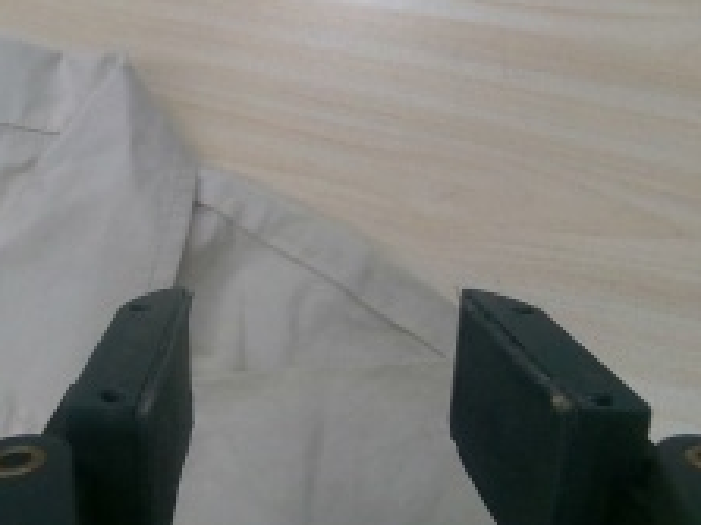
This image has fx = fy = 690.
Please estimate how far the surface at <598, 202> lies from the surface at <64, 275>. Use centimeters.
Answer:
14.2 centimeters.
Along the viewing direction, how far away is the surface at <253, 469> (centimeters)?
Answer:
16.1 centimeters.
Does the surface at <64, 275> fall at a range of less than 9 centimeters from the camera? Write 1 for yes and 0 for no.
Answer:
0
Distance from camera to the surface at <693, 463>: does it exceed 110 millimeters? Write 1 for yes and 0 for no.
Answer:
0
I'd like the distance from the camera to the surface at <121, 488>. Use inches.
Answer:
2.7 inches.
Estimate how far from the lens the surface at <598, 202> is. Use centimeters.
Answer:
19.6 centimeters.
